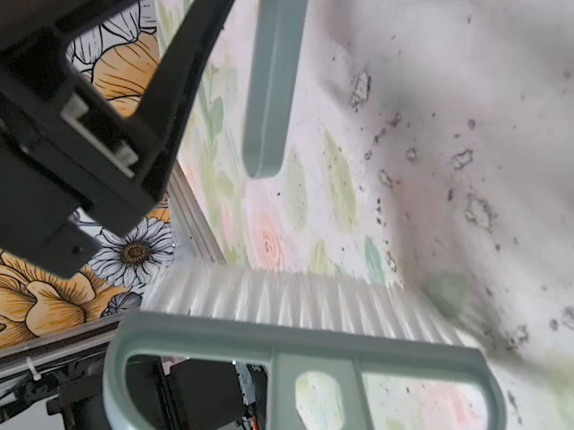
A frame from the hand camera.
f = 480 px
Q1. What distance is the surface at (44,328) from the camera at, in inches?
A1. 28.7

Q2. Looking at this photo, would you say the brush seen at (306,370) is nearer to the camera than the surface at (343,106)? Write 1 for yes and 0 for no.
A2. 1

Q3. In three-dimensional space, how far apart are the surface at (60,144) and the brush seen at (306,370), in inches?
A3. 3.1

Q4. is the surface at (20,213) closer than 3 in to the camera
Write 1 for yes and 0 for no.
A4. 0

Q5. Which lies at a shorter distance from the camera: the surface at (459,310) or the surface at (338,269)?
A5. surface at (459,310)

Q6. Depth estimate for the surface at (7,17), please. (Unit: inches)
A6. 4.2

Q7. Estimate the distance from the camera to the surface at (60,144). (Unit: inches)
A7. 4.6

